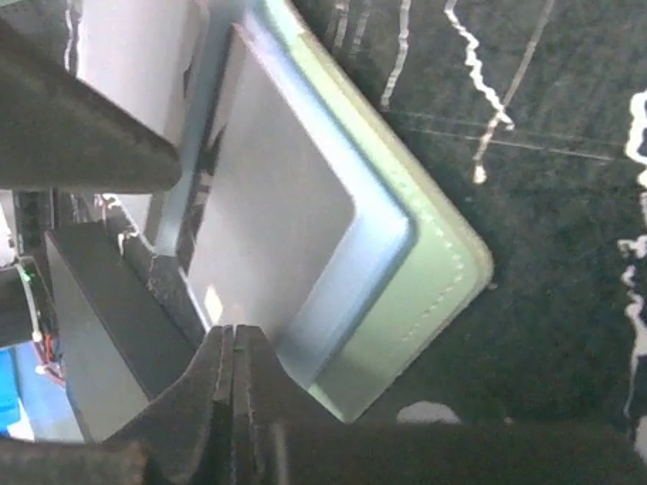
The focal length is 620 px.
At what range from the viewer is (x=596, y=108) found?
0.274ft

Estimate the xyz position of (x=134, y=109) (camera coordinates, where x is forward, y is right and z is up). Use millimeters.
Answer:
(174, -55, 39)

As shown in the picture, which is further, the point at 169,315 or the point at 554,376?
the point at 169,315

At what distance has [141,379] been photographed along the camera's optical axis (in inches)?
8.02

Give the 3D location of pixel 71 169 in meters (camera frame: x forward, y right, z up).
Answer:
(0.152, -0.065, 0.019)

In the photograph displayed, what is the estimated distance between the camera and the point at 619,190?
3.28 inches

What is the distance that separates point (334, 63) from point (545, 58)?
43mm

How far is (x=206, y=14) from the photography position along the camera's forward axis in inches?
5.11

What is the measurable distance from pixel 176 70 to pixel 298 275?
5.9 centimetres

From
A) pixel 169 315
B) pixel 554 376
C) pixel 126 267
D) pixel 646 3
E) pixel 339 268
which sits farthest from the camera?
pixel 126 267

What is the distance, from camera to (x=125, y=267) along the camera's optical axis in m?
0.26

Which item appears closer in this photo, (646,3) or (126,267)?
(646,3)

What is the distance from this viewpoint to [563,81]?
0.282 ft

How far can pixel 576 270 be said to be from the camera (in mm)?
91

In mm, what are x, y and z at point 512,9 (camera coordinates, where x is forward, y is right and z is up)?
(90, 26, 32)

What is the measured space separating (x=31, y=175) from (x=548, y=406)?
0.13 meters

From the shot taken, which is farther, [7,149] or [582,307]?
[7,149]

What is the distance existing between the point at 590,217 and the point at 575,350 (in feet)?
0.07

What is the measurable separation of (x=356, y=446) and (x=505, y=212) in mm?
69

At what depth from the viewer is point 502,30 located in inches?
3.60

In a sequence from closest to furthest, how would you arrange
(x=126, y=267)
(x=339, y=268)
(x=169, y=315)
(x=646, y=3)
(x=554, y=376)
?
(x=646, y=3) < (x=554, y=376) < (x=339, y=268) < (x=169, y=315) < (x=126, y=267)

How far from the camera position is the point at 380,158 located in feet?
0.36
